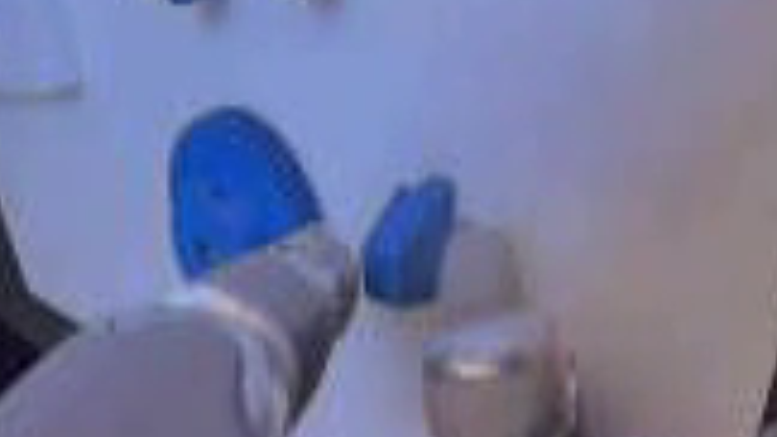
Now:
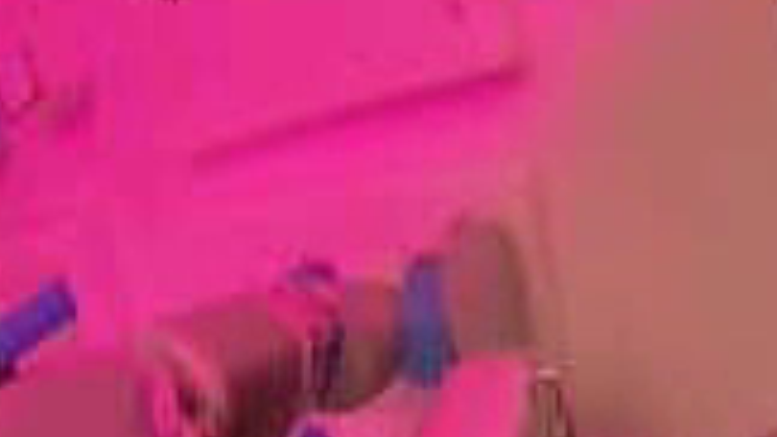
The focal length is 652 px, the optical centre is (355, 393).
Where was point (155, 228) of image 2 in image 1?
out of view
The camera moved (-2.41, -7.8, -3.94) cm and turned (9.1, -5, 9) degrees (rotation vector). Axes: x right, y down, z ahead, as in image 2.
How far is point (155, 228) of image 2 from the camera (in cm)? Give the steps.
Match in image 1: out of view, so can't triangulate
Depth by eye ≈ 21.5 cm
